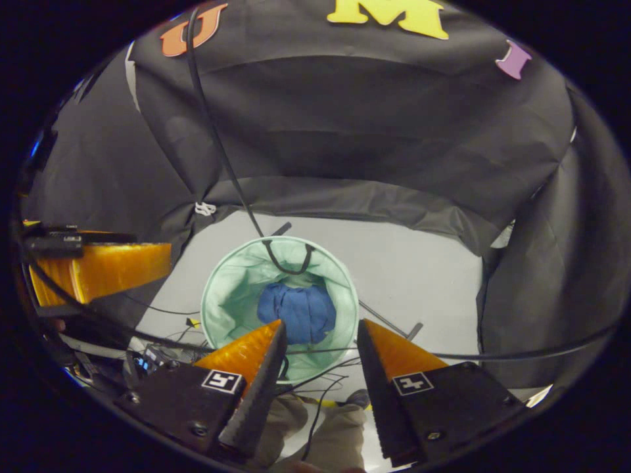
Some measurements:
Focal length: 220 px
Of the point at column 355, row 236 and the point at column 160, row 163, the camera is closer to the point at column 160, row 163.
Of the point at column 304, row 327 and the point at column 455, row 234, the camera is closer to the point at column 304, row 327.
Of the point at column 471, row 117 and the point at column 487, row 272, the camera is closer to the point at column 471, row 117.
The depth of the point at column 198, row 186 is 889 mm.
